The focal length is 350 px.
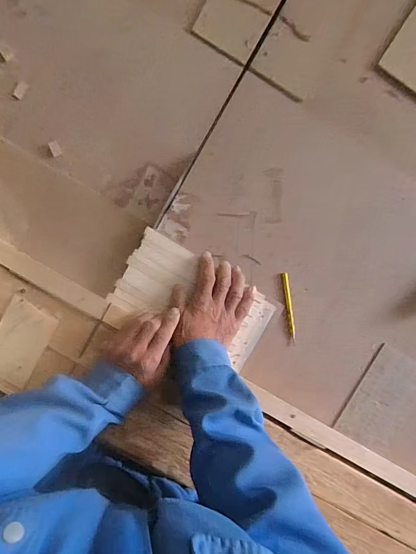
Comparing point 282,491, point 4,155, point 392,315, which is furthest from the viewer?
point 392,315

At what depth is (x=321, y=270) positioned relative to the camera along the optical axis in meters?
0.618

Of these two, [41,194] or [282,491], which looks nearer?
[282,491]

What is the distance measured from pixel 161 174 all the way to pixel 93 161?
112 mm

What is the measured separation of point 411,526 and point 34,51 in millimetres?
987

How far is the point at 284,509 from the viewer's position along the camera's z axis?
338 millimetres

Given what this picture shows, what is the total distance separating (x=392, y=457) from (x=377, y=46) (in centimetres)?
66.5

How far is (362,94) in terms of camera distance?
0.640 metres

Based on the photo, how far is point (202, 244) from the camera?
0.598 meters

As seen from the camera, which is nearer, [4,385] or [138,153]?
[4,385]

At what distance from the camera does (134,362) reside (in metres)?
0.461

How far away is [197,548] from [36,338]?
39.5 cm

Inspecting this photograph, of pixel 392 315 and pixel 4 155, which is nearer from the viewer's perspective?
pixel 4 155

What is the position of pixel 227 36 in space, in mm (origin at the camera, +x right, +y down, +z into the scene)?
(20, -360, 624)

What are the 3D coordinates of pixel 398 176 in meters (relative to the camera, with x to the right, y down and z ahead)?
(0.291, -0.145, 0.635)

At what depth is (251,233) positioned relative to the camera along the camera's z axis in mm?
609

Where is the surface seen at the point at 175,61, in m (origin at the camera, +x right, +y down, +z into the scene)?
(-0.060, -0.328, 0.615)

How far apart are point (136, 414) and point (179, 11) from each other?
63.5 cm

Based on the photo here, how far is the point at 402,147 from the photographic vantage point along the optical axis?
2.087ft

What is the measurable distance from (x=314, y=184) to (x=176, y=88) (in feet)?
0.880

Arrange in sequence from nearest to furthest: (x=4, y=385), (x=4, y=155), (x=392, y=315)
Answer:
(x=4, y=385)
(x=4, y=155)
(x=392, y=315)

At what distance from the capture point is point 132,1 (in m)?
0.609

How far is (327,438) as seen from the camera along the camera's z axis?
0.552 m
